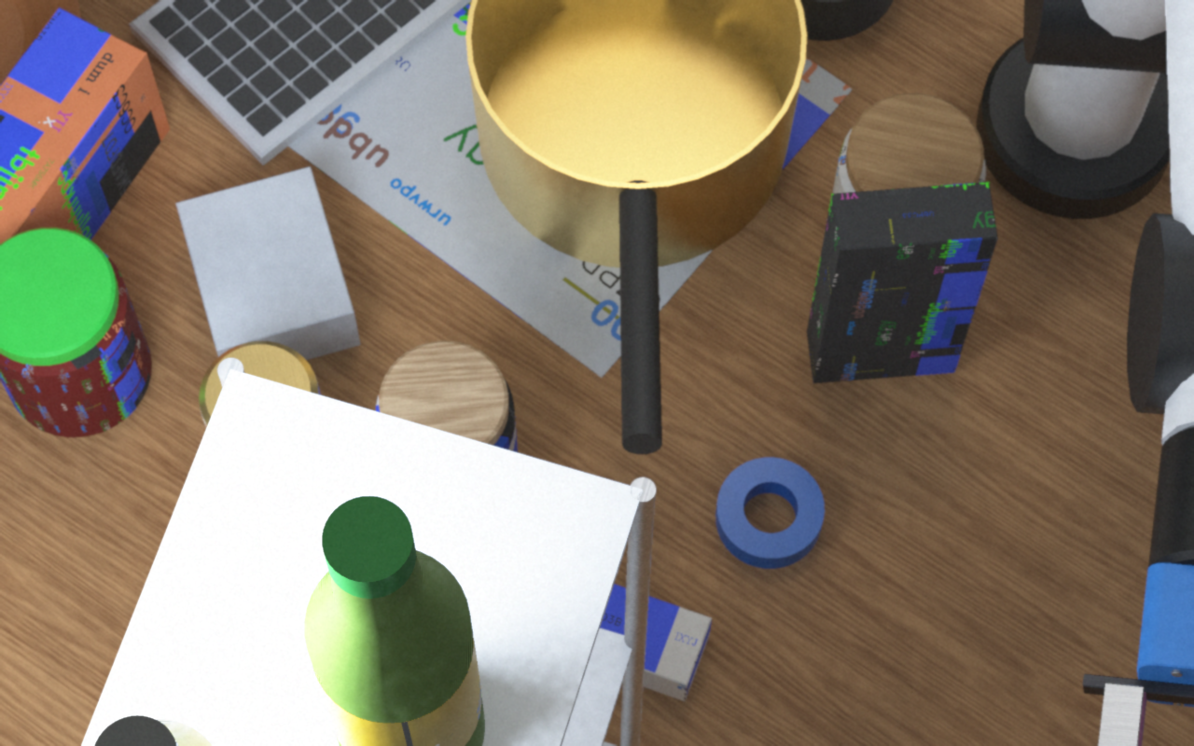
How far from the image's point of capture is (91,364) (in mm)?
1506

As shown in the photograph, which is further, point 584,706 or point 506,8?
point 506,8

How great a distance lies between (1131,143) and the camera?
1.63m

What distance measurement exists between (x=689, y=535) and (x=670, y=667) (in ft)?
0.32

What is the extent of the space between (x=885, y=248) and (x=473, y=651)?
53.1 cm

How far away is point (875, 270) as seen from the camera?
4.802 ft

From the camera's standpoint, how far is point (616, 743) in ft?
4.99

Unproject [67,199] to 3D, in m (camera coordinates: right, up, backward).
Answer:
(-0.314, 0.103, -1.582)

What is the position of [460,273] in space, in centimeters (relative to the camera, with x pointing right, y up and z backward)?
(-8.4, 6.1, -163.6)

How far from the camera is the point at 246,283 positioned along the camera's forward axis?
5.180ft

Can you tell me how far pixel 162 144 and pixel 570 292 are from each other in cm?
27.5

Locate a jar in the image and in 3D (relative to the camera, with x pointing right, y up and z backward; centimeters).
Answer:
[68, 335], at (-29.4, 2.1, -148.8)

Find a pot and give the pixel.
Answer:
(631,125)

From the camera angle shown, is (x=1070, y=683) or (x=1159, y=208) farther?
(x=1159, y=208)

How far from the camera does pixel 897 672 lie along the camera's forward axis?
1538 millimetres

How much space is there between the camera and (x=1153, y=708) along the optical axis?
1.53m

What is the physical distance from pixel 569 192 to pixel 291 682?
1.735 feet

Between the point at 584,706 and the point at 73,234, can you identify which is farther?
the point at 73,234

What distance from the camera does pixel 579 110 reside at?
1.67 m
